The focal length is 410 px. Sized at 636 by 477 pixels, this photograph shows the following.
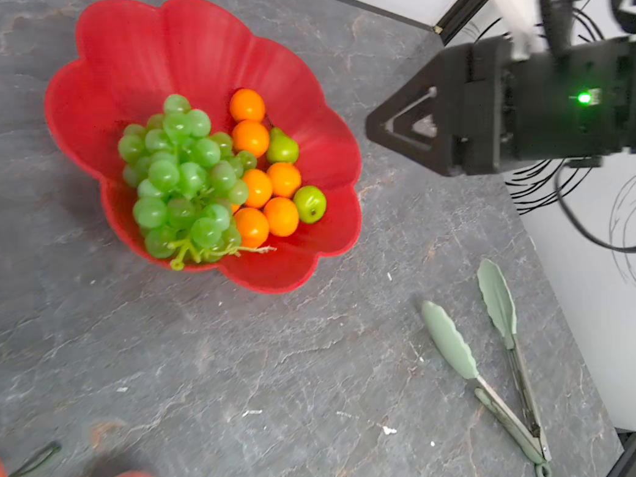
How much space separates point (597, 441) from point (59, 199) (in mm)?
677

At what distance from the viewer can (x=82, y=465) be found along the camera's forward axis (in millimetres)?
246

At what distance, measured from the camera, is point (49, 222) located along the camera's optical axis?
29.5 centimetres

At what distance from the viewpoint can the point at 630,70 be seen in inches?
7.82

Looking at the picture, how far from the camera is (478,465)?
0.40 metres

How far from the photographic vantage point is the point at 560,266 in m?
0.67

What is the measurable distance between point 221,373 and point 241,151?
17.9 cm

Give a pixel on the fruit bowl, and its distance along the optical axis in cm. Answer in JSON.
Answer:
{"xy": [191, 46], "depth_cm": 38.4}

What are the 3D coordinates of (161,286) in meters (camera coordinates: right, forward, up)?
(-0.116, 0.314, -0.035)

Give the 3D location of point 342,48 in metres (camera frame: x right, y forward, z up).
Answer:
(0.034, 0.571, 0.236)

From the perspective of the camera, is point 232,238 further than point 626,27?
Yes

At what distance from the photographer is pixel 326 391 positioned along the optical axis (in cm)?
34.8

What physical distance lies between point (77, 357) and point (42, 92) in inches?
7.52

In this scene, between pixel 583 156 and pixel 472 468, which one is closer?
pixel 583 156

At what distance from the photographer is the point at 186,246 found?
0.886ft

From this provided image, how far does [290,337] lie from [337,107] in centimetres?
28.2

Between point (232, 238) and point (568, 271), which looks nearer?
point (232, 238)

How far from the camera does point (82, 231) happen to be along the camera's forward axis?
0.994ft
